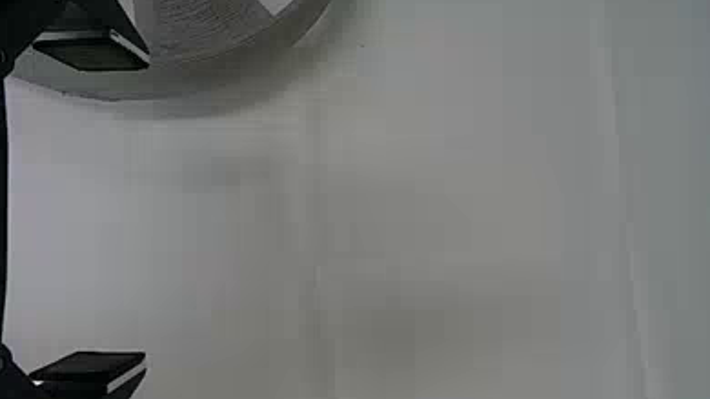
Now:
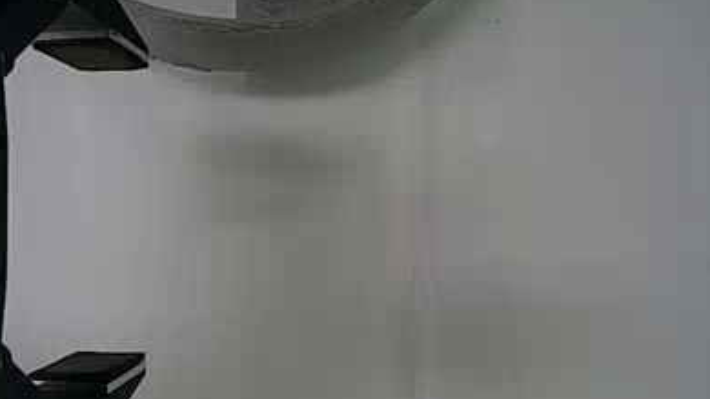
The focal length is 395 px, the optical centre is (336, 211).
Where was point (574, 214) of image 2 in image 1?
[435, 196]
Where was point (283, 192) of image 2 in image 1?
[194, 199]
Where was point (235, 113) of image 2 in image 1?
[144, 135]
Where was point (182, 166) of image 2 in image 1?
[99, 185]
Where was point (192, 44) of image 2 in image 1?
[99, 80]
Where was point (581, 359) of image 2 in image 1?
[452, 309]
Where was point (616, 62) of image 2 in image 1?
[455, 76]
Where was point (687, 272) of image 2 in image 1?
[521, 232]
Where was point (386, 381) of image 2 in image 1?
[299, 349]
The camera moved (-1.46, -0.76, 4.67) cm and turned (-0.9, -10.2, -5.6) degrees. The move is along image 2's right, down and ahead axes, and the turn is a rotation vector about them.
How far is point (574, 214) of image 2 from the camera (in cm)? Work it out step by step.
Match in image 1: (435, 196)
Lens distortion: small
Corrected for the turn = (435, 196) rotated by (0.9, 10.2, 5.6) degrees = (515, 203)
Disparity in x = 515 − 574 = -59 px
Pixels from centre = 515 − 336 = 179 px
Depth = (focal length × move right − pixels from centre × move ahead) / disparity = (395 × (-1.46) − 179 × 4.67) / (-59) = (-576.7 − 835.93) / (-59) = -1412.63 / (-59) = 23.9 cm
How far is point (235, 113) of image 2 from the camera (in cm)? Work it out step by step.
Match in image 1: (144, 135)
Lens distortion: small
Corrected for the turn = (144, 135) rotated by (0.9, 10.2, 5.6) degrees = (232, 120)
Disparity in y = 120 − 113 = 7 px, too small to triangulate
Estimated depth ≈ 21.7 cm
